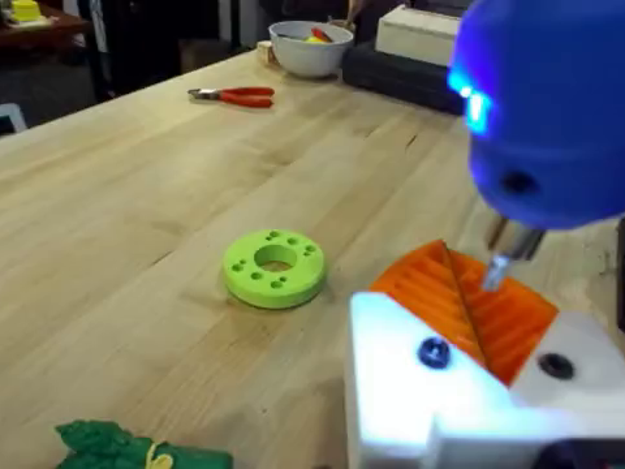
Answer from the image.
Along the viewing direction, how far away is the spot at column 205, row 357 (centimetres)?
34.8
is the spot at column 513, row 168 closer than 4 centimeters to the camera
nope
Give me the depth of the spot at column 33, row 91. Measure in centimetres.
307.6
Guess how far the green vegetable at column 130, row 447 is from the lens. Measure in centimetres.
27.1
